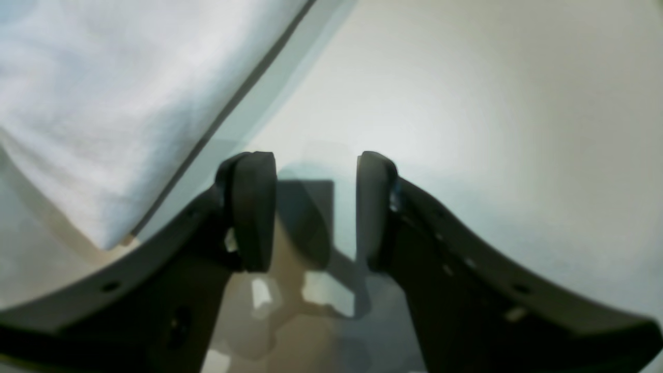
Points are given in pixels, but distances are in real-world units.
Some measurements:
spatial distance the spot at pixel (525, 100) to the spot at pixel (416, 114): 4.9 cm.
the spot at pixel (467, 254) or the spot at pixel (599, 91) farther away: The spot at pixel (599, 91).
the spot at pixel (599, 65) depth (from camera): 12.5 cm.
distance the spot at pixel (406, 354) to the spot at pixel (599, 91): 15.1 cm.
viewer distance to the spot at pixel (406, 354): 14.0 cm.
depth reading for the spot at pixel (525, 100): 12.9 cm.
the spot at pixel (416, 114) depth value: 13.6 cm.
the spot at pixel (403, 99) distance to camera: 13.7 cm.
